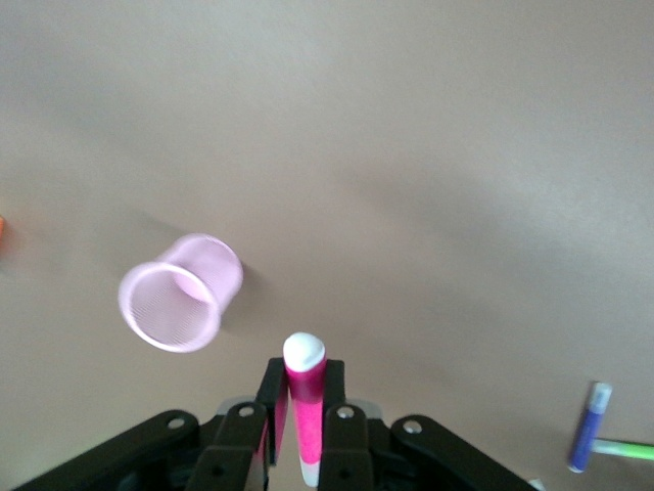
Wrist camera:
Q: Which object lies further away from the lens, the pink cup seen at <175, 305> or pixel <227, 37>?
A: the pink cup seen at <175, 305>
Q: How far is the pink marker seen at <305, 394> from me, looking through this camera?
A: 15 cm
Q: Estimate depth: pixel <375, 188>.
A: 41 cm
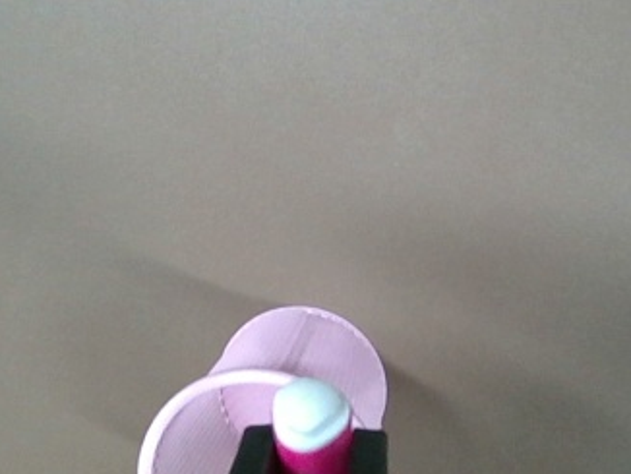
Q: How far is pixel <417, 403> from me, looking through this camera?
A: 36 cm
Q: Estimate depth: pixel <465, 298>.
A: 34 cm
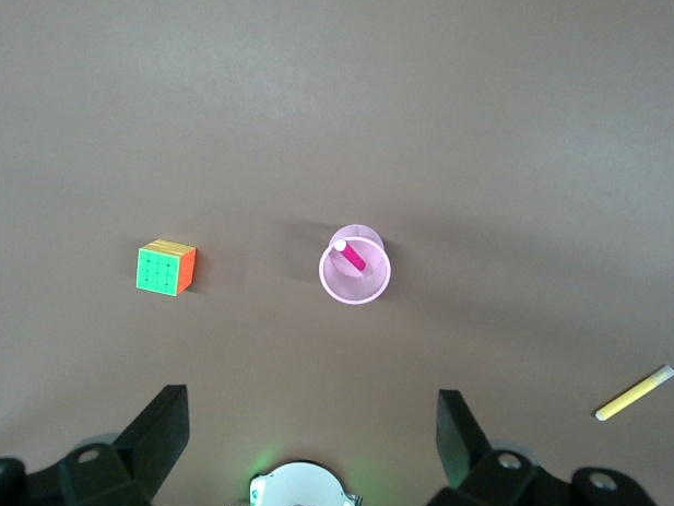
Q: How far is the pink cup seen at <376, 285> from me, looking through this camera?
A: 55 cm
Q: Estimate depth: pixel <37, 326>.
A: 69 cm
